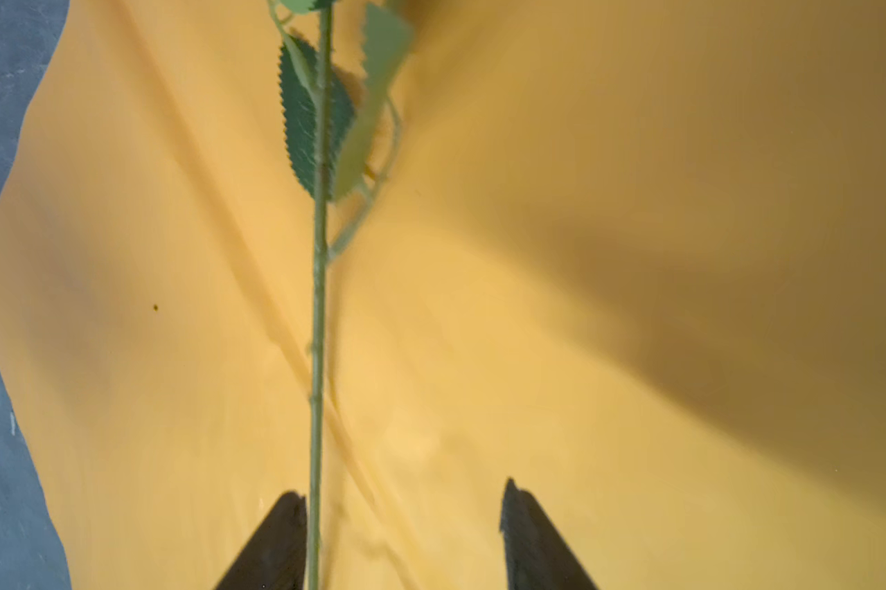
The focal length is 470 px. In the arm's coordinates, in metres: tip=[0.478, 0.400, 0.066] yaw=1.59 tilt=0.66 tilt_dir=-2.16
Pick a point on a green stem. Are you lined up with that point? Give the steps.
Green stem: at (316, 469)
Where the gripper would land, going straight down: (482, 426)
Gap right in the picture ≈ -0.065 m
Gap up in the picture ≈ -0.032 m
Picture right, in the arm's axes = (cos(yaw), sin(yaw)) = (cos(1.59), sin(1.59)) = (-0.019, 1.000)
Picture up, in the arm's axes = (-sin(yaw), cos(yaw)) = (-1.000, -0.019)
Move = gap right × picture right + gap up × picture up = -0.065 × (-0.019, 1.000) + (-0.032) × (-1.000, -0.019) = (0.033, -0.064) m
New position = tip + move = (0.478, 0.400) + (0.033, -0.064) = (0.511, 0.336) m
Distance to move = √(0.033² + (-0.064)²) = 0.072 m
Lined up (within 0.02 m)? 0.072 ≥ 0.02, so no
